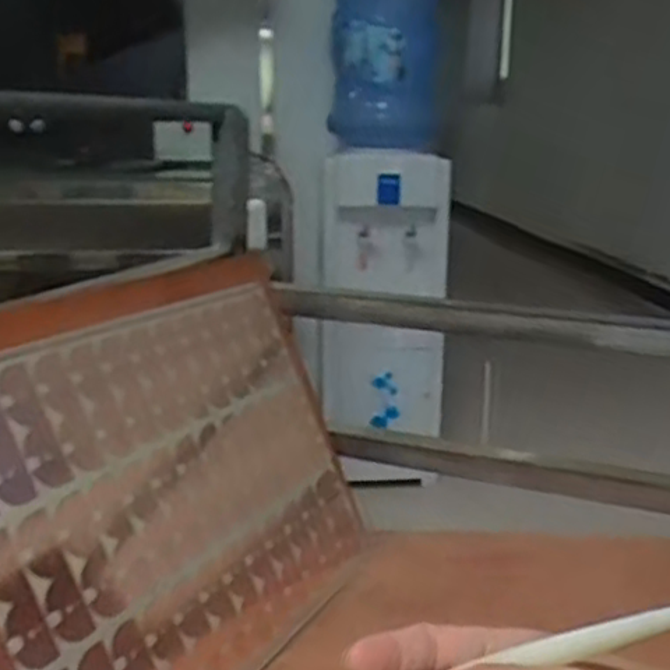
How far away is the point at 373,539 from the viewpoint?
1.134 meters

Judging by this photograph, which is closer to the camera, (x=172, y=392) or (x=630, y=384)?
(x=172, y=392)

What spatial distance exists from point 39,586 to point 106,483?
0.395 feet

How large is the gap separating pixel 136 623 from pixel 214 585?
121 mm

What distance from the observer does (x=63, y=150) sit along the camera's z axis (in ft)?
5.547

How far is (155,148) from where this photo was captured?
1688 millimetres

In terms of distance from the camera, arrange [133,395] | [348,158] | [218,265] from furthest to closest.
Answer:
[348,158] → [218,265] → [133,395]

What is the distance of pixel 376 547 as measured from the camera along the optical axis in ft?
3.634

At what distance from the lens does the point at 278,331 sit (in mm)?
1106

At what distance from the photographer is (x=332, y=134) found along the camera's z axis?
6.334ft

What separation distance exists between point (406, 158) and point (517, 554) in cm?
97.7

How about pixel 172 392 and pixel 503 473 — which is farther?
pixel 503 473

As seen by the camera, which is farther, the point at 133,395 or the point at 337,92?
the point at 337,92

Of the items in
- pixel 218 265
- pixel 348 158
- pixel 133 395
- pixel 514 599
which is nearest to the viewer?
pixel 133 395

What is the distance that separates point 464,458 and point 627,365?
0.248 m

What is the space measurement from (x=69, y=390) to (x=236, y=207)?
1.369 feet

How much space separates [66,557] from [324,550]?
392mm

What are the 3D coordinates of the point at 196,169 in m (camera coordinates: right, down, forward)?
(-0.281, -0.335, 1.704)

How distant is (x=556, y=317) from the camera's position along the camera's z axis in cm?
101.1

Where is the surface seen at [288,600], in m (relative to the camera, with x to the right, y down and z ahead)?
(-0.054, 0.309, 0.958)

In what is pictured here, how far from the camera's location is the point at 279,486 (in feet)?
3.303

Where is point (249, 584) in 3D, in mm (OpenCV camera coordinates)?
(-94, 272, 903)

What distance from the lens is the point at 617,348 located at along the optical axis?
100.6cm
